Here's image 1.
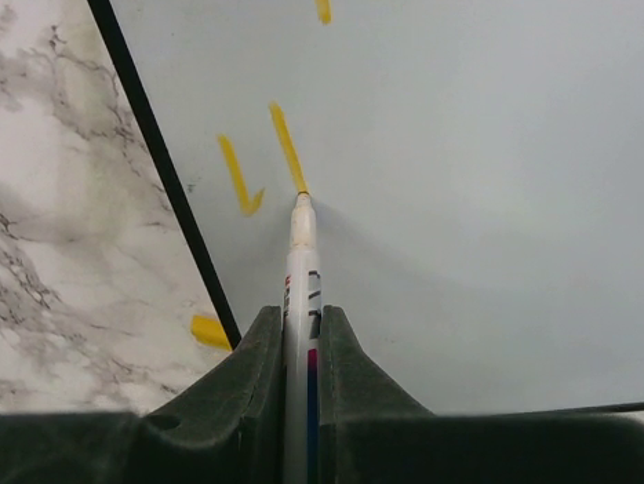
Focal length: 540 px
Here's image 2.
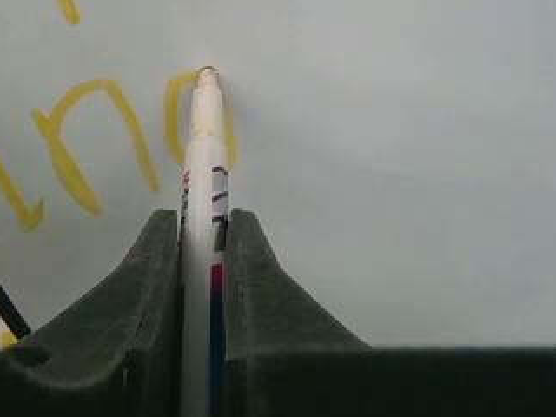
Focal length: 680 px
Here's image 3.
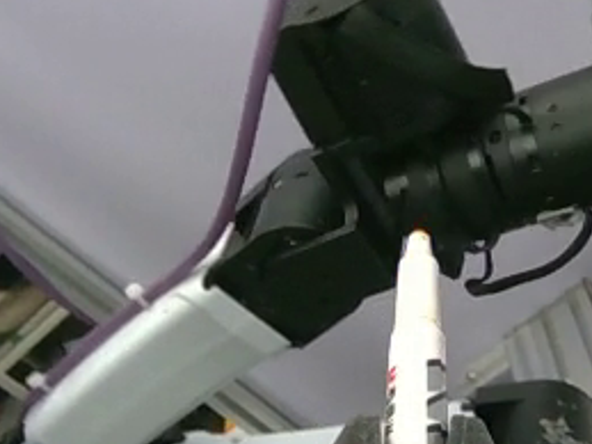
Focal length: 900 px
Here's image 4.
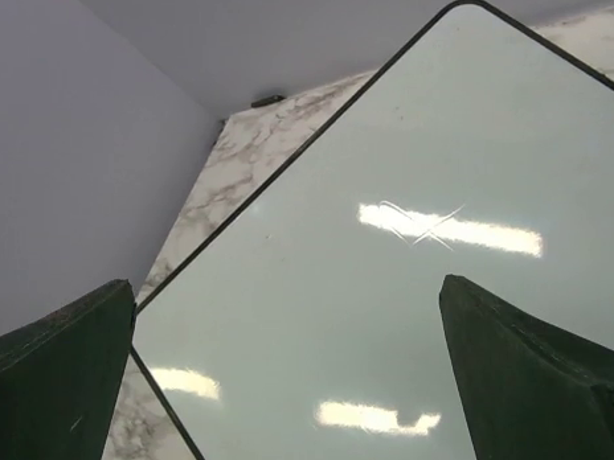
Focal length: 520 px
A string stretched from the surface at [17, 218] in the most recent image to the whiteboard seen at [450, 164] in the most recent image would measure 26 inches.
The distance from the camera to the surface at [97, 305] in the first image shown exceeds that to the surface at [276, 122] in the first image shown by 6 inches.
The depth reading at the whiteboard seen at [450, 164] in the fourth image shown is 16 inches.
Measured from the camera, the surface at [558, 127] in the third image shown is 14 inches away.
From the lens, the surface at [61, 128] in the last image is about 33 inches away.
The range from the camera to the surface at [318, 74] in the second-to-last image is 14 inches.
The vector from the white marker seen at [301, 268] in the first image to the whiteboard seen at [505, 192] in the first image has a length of 3 inches.
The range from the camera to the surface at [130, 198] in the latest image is 36 inches.
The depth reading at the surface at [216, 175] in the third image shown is 29 inches.
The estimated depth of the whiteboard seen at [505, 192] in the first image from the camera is 7 inches.
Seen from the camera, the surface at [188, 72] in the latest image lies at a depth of 37 inches.
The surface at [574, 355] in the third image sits 28 inches from the camera.
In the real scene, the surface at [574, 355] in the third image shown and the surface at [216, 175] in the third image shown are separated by 13 inches, point to point.
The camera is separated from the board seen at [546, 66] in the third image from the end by 8 inches.
